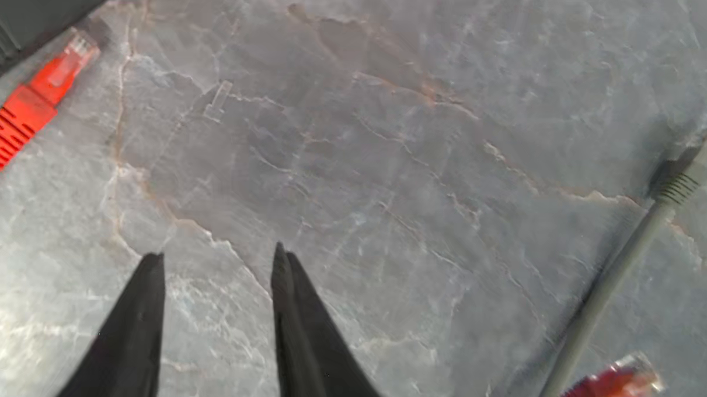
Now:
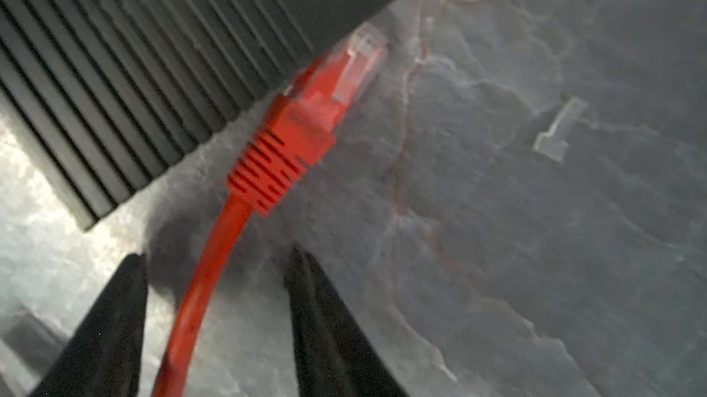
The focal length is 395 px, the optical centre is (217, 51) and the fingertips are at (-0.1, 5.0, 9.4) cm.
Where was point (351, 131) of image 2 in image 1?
[83, 109]
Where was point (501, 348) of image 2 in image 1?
[191, 253]
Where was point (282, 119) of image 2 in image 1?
[14, 99]
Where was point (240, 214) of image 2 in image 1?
out of view
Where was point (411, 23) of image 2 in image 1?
[123, 32]
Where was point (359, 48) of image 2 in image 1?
[76, 49]
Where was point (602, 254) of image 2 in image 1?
[248, 180]
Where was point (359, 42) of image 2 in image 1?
[77, 44]
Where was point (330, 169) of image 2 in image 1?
[67, 138]
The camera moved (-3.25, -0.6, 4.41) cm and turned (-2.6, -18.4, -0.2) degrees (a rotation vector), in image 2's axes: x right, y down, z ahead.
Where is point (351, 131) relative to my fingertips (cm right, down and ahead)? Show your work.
Same point in image 1: (83, 109)
Lens distortion: small
Without the rotation = (83, 109) rotated by (2.6, 18.4, 0.2) degrees = (215, 88)
Parallax in x = 215 − 351 = -136 px
Pixels from centre = 215 − 217 = -2 px
Depth = (focal length × move right − pixels from centre × move ahead) / parallax = (395 × (-3.25) − (-2) × 4.41) / (-136) = (-1283.75 − (-8.82)) / (-136) = -1274.93 / (-136) = 9.4 cm
Right of the camera = (x − centre x) × depth / focal length = (351 − 217) × 9.4 / 395 = 3.2 cm
Down from the camera = (y − centre y) × depth / focal length = (131 − 51) × 9.4 / 395 = 1.9 cm
From the fingertips = (right, down, depth) − fingertips = (3.2, 1.9, 9.4) − (-0.1, 5.0, 9.4) = (3.3, -3.1, 0.0) cm
Is that point where the fingertips would close? no
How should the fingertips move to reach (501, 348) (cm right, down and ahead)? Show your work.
Same point in image 1: (191, 253)
Lens distortion: small
Without the rotation = (191, 253) rotated by (2.6, 18.4, 0.2) degrees = (319, 237)
Parallax in x = 319 − 501 = -182 px
Pixels from centre = 319 − 217 = 102 px
Depth = (focal length × move right − pixels from centre × move ahead) / parallax = (395 × (-3.25) − 102 × 4.41) / (-182) = (-1283.75 − 449.82) / (-182) = -1733.57 / (-182) = 9.5 cm
Right of the camera ≈ 6.9 cm
Down from the camera ≈ 6.7 cm
From the fingertips = (right, down, depth) − fingertips = (6.9, 6.7, 9.5) − (-0.1, 5.0, 9.4) = (7.0, 1.7, 0.1) cm
Is that point where the fingertips would close? no
